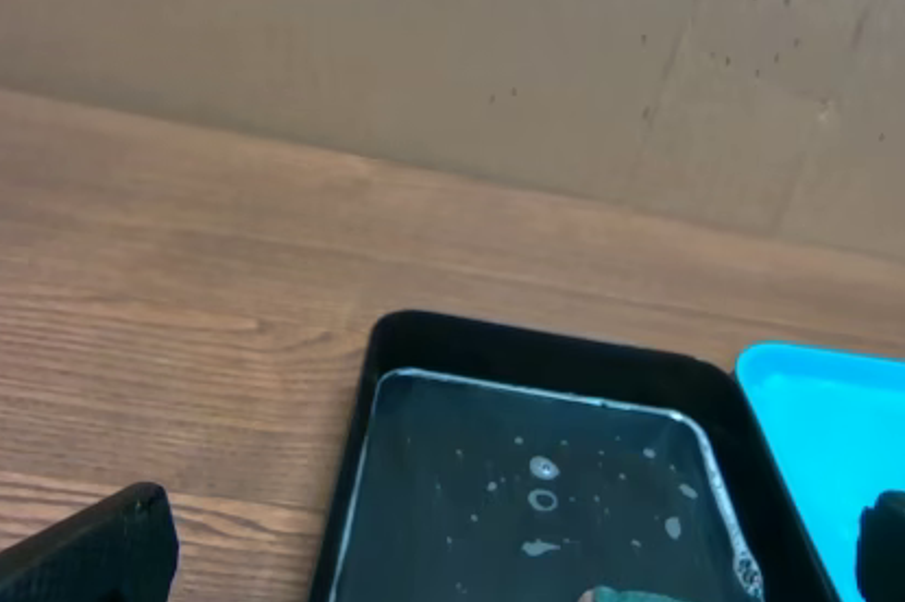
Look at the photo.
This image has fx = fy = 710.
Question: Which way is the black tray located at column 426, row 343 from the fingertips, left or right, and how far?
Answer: left 4.6 centimeters

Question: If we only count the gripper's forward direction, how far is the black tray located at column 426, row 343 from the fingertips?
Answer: 23.1 centimeters

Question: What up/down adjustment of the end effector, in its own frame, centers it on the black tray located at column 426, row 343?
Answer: down 11.5 centimeters

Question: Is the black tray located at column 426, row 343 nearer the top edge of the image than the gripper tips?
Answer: yes

